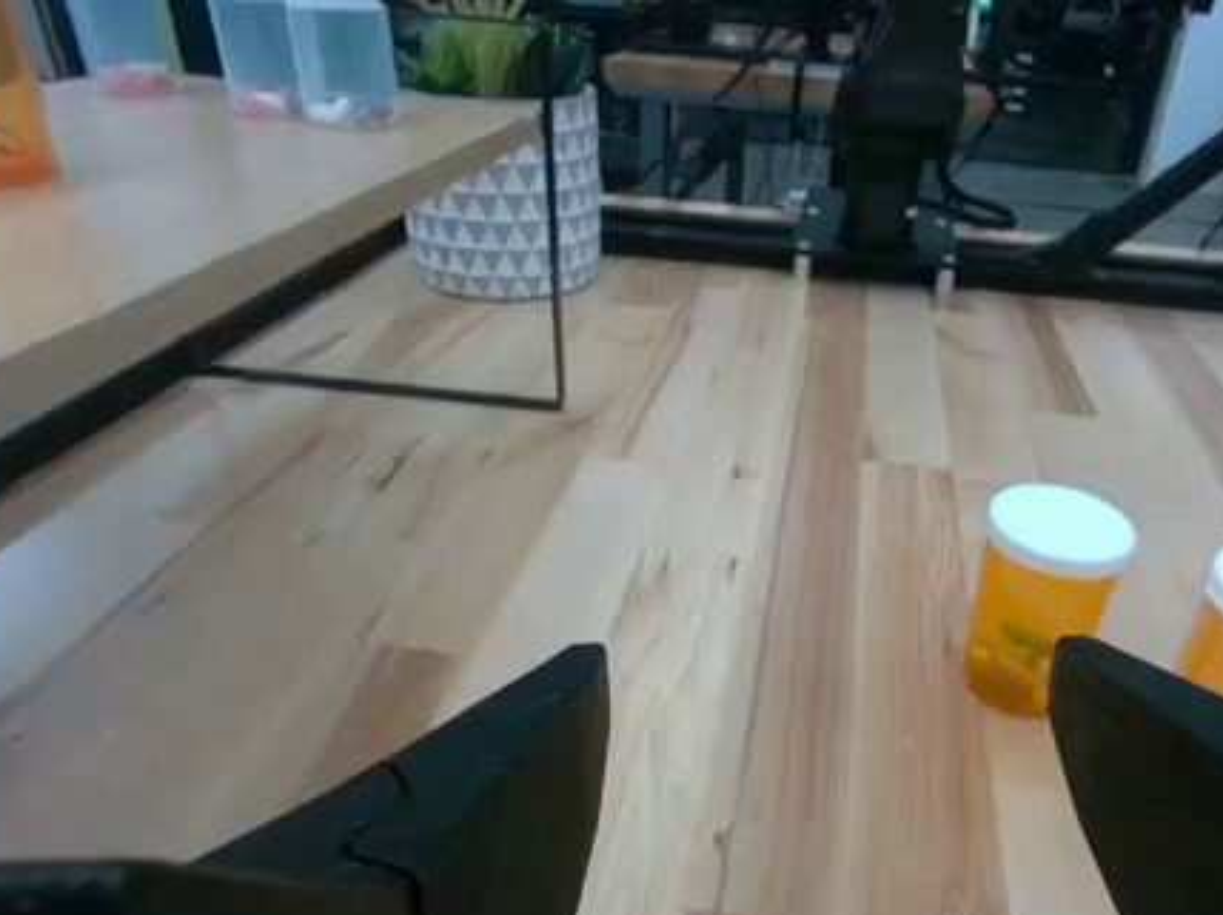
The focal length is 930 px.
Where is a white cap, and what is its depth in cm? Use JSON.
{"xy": [1061, 531], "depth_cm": 28.2}
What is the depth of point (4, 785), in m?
0.259
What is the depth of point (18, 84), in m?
0.235
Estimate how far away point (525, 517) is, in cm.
39.2
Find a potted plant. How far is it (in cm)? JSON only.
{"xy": [466, 44], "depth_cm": 55.6}
